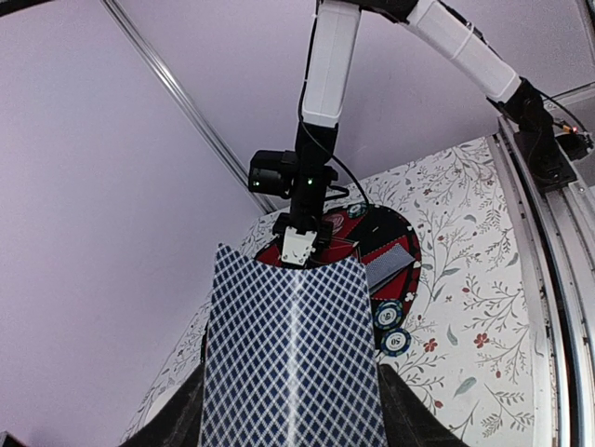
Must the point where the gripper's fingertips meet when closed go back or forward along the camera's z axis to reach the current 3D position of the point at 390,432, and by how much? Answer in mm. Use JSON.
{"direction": "back", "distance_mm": 25}

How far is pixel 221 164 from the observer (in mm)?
953

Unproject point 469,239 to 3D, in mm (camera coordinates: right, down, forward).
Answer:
(258, 31, 418)

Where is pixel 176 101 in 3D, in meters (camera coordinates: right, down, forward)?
(-0.356, -0.351, 0.863)

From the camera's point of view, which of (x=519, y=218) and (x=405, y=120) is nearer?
(x=519, y=218)

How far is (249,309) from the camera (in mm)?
103

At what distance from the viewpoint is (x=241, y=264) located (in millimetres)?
117

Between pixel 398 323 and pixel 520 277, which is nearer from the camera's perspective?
pixel 520 277

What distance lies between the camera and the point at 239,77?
30.60 inches

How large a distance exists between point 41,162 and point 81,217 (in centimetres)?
15.5

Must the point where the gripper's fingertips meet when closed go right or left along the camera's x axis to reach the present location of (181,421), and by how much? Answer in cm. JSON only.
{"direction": "left", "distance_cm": 2.7}

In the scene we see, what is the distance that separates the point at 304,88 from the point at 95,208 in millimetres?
524

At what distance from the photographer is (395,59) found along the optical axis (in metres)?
0.613

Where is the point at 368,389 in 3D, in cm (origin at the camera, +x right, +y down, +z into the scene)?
(2.1, 4.8, 7.9)

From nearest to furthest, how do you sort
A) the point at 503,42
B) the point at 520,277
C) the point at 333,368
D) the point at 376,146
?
the point at 333,368 → the point at 520,277 → the point at 503,42 → the point at 376,146

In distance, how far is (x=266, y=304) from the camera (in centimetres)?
10.6

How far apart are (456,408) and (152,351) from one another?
626 millimetres

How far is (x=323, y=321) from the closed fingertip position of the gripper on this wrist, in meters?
0.021

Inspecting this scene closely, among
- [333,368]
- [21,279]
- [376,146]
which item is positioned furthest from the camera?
[376,146]

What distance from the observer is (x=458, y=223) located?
45.6 cm

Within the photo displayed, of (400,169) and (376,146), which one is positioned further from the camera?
(376,146)

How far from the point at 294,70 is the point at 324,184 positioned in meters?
0.381

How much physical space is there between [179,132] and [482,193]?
0.778 meters

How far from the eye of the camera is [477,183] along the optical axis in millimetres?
497

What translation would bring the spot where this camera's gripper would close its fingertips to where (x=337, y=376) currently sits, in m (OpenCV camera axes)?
(0.012, -0.006, -0.010)

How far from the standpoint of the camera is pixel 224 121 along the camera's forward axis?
889 mm

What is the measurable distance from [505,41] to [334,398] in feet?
2.439
